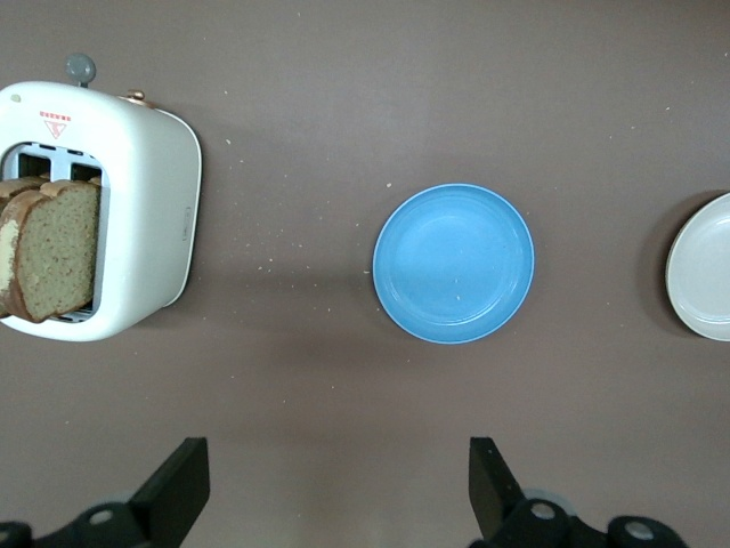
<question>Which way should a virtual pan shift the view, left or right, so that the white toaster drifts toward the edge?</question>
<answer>right</answer>
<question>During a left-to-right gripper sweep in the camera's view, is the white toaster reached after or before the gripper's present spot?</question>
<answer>before</answer>
